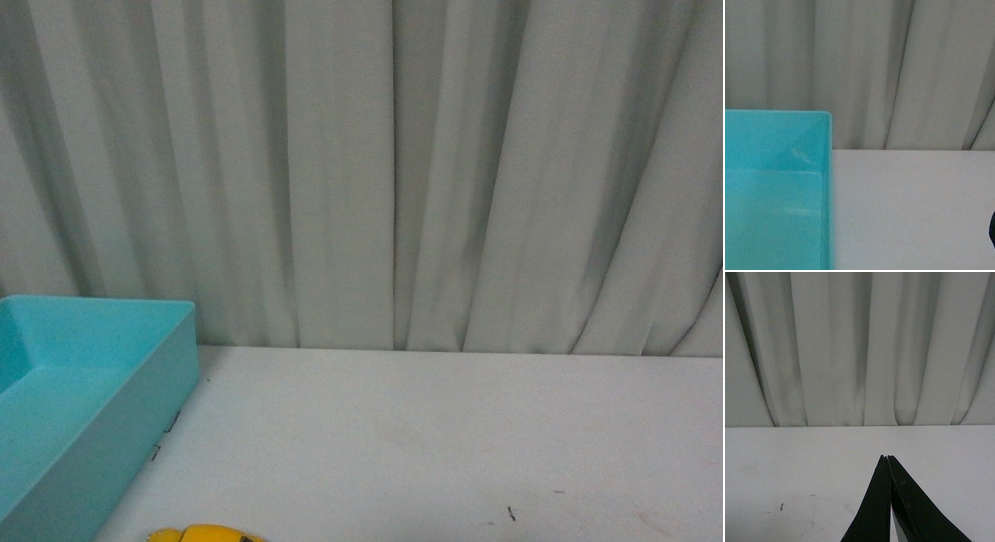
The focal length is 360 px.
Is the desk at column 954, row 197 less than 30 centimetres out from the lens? nope
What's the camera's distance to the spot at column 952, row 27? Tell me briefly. I'd say 49.9 centimetres.
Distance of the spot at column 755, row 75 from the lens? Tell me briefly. Roughly 51.0 centimetres.
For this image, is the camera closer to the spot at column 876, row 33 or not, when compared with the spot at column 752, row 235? nope
